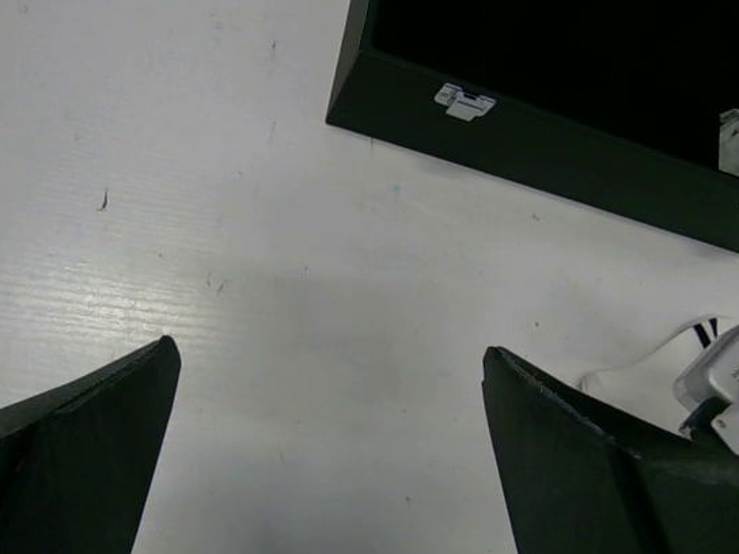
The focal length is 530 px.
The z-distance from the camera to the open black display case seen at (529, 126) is thirty-one centimetres.
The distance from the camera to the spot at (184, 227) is thirty centimetres.
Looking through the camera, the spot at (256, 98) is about thirty-three centimetres away.
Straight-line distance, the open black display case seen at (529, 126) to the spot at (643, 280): seventeen centimetres.
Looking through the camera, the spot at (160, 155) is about thirty-one centimetres away.
